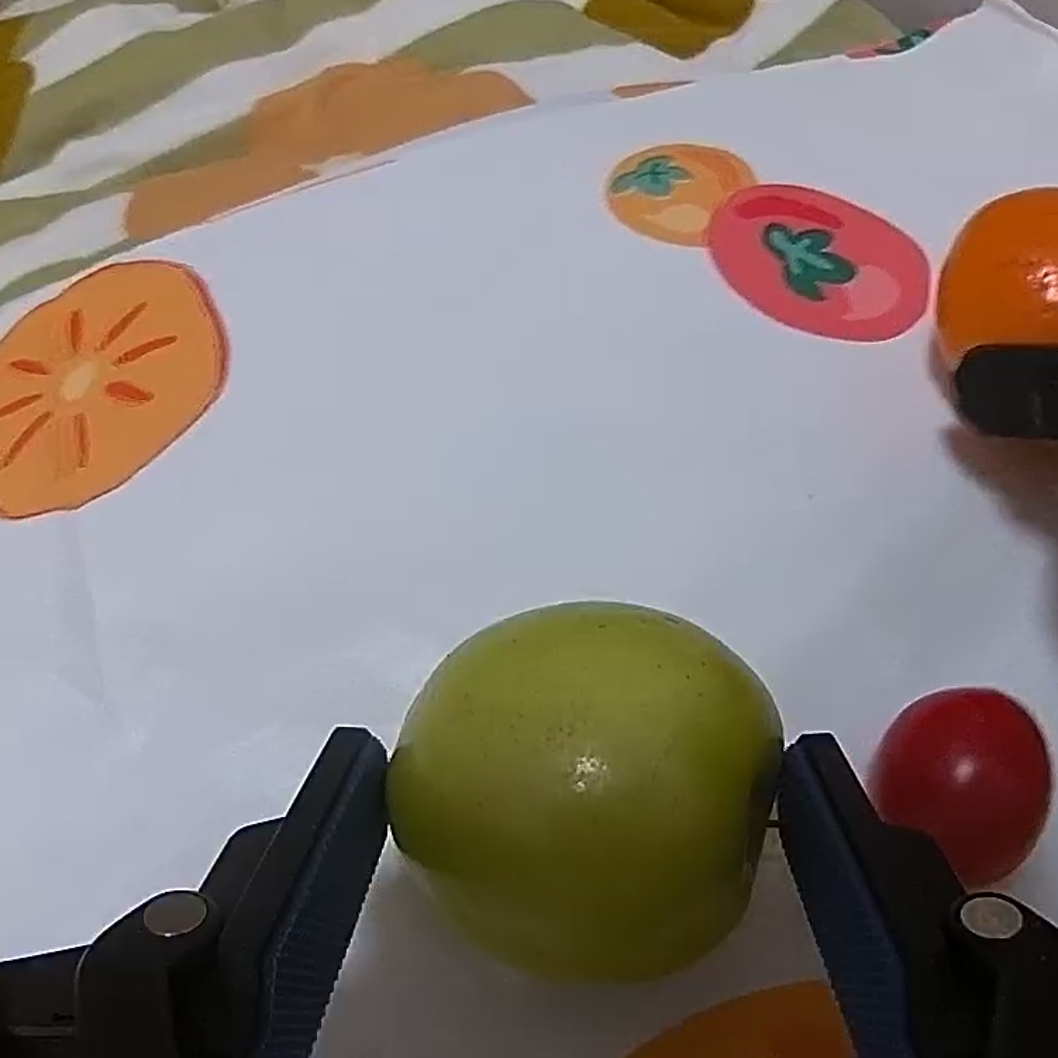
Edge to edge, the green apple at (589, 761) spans 2.0in.
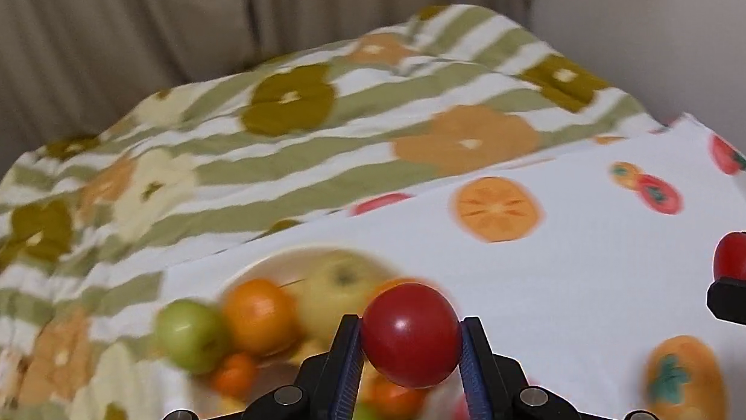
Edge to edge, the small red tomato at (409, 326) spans 1.2in.
